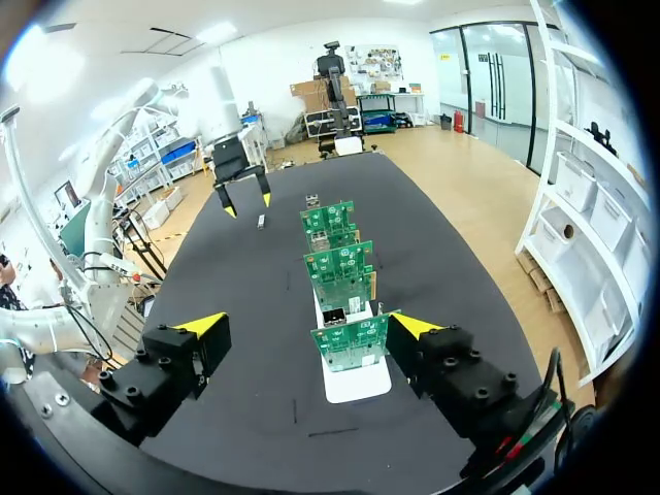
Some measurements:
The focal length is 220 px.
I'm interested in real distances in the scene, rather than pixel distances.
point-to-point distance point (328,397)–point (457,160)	115 inches
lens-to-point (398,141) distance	115 inches
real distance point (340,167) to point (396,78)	163 inches
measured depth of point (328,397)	8 inches
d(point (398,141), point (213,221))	124 inches
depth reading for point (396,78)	126 inches
